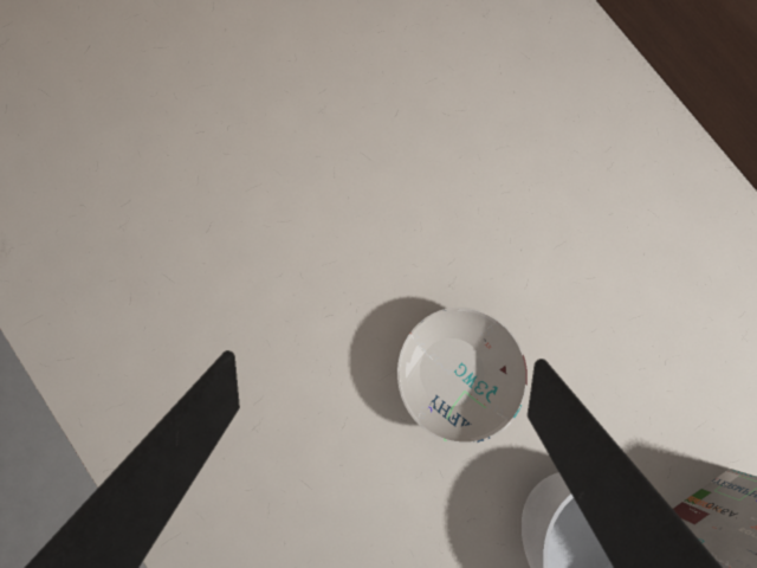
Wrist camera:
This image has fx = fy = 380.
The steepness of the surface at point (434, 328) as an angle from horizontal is 49 deg.
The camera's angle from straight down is 11 deg.
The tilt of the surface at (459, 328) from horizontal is 44 deg.
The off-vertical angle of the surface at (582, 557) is 90 deg.
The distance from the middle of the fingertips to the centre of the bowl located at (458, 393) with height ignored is 10 cm.
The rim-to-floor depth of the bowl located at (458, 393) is 4 cm.
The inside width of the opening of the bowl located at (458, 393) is 12 cm.
